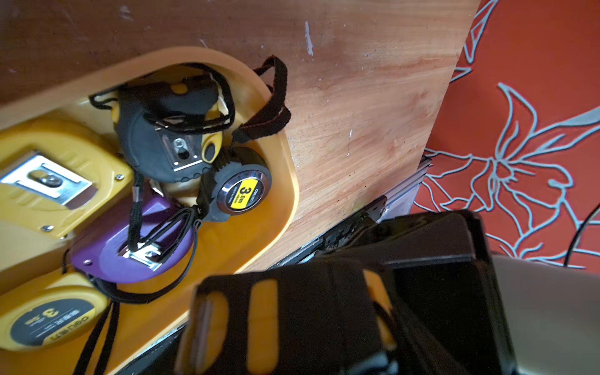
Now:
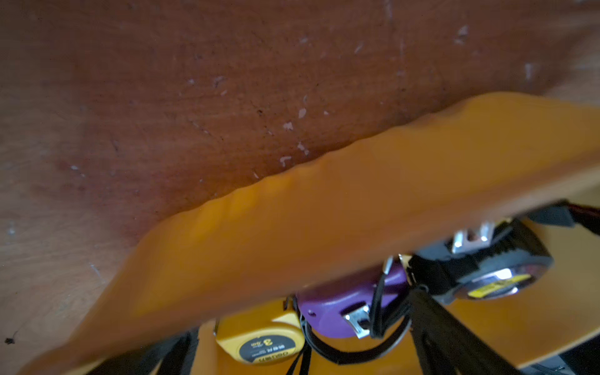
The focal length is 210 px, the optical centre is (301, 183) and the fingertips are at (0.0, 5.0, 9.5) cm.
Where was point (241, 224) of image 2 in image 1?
out of view
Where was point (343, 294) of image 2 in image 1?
[109, 235]
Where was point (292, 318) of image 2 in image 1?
[76, 279]
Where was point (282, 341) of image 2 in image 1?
[72, 305]
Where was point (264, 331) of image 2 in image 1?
[38, 301]
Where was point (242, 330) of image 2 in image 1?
[6, 309]
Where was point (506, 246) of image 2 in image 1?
[224, 162]
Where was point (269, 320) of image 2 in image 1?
[43, 288]
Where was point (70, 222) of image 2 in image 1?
out of view
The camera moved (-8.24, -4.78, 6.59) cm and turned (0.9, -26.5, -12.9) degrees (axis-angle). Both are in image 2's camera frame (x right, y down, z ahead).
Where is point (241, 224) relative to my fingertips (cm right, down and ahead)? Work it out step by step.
In image 1: out of view, so can't triangulate
Depth by eye ≈ 8.6 cm
Right of the camera = (x - centre x) × depth / focal length = (241 - 301) × 8.6 / 210 = -2.5 cm
Down from the camera = (y - centre y) × depth / focal length = (224 - 183) × 8.6 / 210 = 1.7 cm
From the fingertips = (right, down, depth) - fingertips = (-2.5, 1.7, 8.6) - (0.0, 5.0, 9.5) = (-2.5, -3.3, -0.9) cm
Between the fingers? no
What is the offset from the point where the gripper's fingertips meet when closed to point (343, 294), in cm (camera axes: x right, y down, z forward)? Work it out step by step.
In image 1: (109, 235)
Lens distortion: small
With the camera's turn undone = (109, 235) rotated by (-0.9, 26.5, 12.9) degrees = (235, 201)
Disparity in x = 235 - 343 = -108 px
Pixels from centre = 235 - 301 = -66 px
Depth = (focal length × move right - pixels from centre × move ahead) / disparity = (210 × (-8.24) - (-66) × 6.59) / (-108) = (-1730.4 - (-434.94)) / (-108) = -1295.46 / (-108) = 12.0 cm
Right of the camera ≈ 2.4 cm
Down from the camera ≈ 6.0 cm
From the fingertips = (right, down, depth) - fingertips = (2.4, 6.0, 12.0) - (0.0, 5.0, 9.5) = (2.4, 1.0, 2.5) cm
Between the fingers? no
